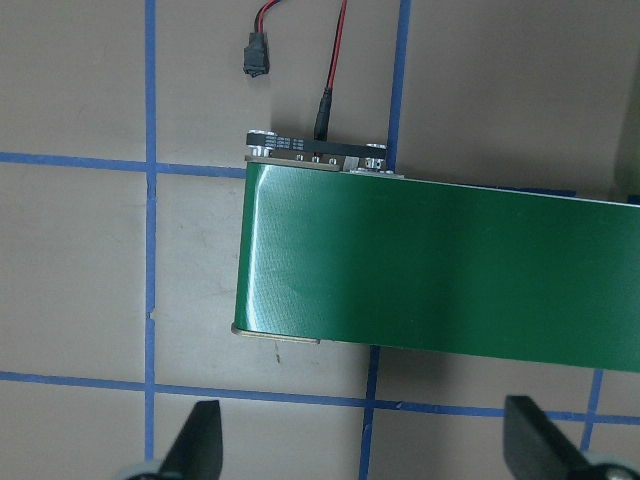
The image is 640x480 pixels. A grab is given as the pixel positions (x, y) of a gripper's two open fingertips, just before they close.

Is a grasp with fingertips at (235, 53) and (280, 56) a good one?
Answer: Yes

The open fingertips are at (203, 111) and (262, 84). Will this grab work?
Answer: No

